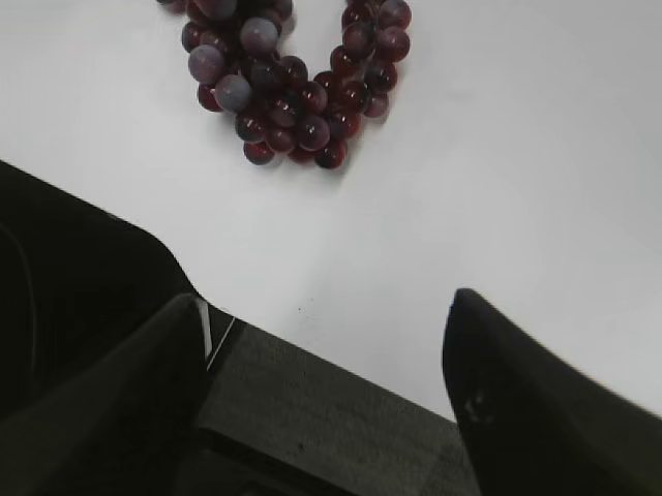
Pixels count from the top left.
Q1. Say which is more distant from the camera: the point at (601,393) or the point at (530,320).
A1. the point at (530,320)

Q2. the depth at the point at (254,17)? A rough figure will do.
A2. 26 cm

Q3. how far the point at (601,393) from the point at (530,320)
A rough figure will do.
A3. 28 cm

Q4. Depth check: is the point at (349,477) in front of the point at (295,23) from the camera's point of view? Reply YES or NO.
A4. NO

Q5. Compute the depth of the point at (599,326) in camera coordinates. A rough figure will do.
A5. 34 cm

